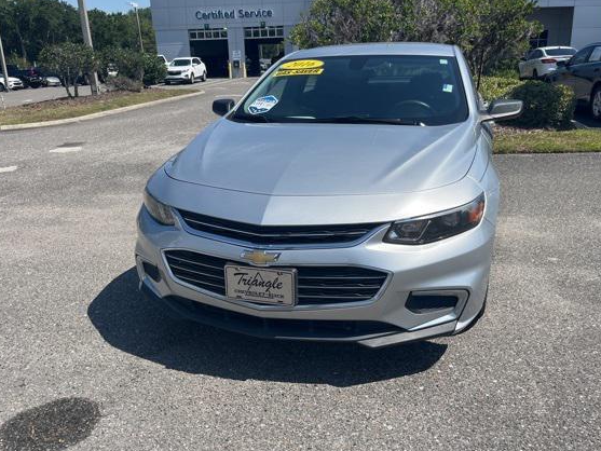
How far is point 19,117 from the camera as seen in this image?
587 inches

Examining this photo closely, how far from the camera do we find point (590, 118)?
11.6 metres

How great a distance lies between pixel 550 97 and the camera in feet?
32.9

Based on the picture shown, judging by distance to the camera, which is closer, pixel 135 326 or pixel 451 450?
pixel 451 450

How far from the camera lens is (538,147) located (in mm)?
8585

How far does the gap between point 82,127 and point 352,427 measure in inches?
477

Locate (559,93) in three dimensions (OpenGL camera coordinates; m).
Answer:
(4.54, 2.32, -10.03)

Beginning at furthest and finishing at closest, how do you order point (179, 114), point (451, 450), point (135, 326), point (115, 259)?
point (179, 114) → point (115, 259) → point (135, 326) → point (451, 450)

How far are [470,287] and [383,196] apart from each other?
2.09 feet

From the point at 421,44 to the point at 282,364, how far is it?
316cm

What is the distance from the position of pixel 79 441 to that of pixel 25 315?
1.54m

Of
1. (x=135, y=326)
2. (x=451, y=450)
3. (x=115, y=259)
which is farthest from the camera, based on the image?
(x=115, y=259)

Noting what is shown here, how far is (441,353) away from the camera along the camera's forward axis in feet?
10.7

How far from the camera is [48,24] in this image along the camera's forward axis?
71714mm

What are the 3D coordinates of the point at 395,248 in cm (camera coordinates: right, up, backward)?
(45, -11, -269)

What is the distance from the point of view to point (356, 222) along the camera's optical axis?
8.79ft

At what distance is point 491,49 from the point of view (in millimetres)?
12001

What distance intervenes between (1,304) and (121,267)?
3.07 feet

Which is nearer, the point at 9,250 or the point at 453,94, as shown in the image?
the point at 453,94

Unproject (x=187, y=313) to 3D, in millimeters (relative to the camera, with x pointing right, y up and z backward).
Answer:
(-613, -476, -3079)

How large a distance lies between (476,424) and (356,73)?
278 cm

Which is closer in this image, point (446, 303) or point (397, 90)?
point (446, 303)

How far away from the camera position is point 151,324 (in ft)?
11.9
